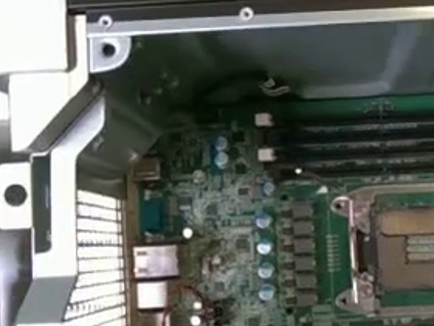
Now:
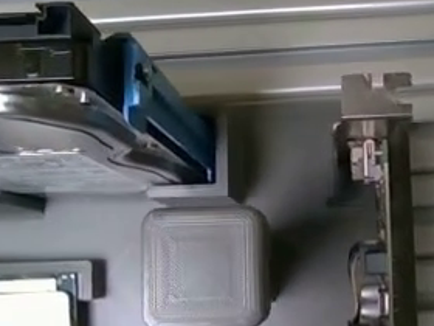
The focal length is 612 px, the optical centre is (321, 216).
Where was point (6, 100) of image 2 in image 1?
out of view
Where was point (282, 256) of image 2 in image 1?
out of view
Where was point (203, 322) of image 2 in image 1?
out of view
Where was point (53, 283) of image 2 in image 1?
out of view
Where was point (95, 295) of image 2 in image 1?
out of view
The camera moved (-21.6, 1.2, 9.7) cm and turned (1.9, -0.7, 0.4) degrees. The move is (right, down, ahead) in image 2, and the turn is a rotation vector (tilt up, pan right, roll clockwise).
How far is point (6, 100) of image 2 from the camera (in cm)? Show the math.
Same point in image 1: out of view, so can't triangulate
Depth: about 13.7 cm
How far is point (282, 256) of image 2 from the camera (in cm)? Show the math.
Same point in image 1: out of view, so can't triangulate
Depth: about 28.1 cm
